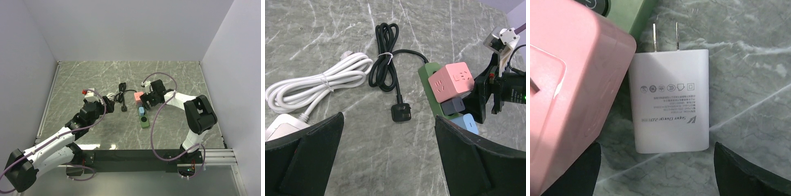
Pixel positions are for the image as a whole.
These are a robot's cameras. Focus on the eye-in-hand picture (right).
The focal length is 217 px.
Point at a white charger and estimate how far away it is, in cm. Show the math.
Location: (671, 103)
Edges: (629, 88), (708, 87)
Size in pixels = √((708 - 629)² + (88 - 87)²) = 79 px
Physical size ≈ 4.4 cm
Depth = focal length · physical size / size in pixels = 217 · 4.4 / 79 = 12.1 cm
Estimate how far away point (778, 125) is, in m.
0.149
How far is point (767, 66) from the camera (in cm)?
13.8
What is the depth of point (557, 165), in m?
0.067
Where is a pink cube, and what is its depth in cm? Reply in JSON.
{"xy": [543, 95], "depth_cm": 5.5}
